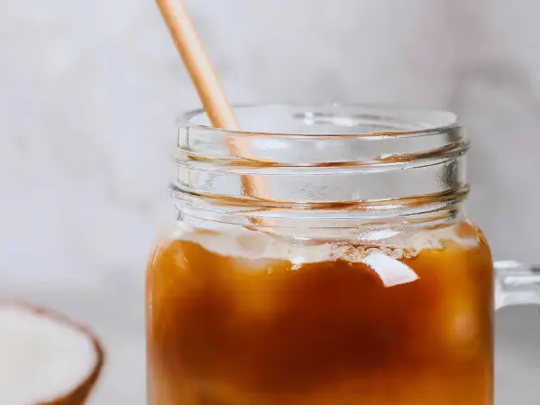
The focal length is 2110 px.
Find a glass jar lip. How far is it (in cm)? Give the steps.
Pixel: (334, 118)
Edges: (177, 120), (460, 123)
Size in the image = sqrt((460 - 177)**2 + (123 - 120)**2) = 283 px
Physical size ~ 6.7 cm
Distance = focal length * physical size / size in the image = 2110 * 6.7 / 283 = 50.0 cm
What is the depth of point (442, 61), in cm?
84.8
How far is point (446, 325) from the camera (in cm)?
45.4
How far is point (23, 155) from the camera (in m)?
0.87
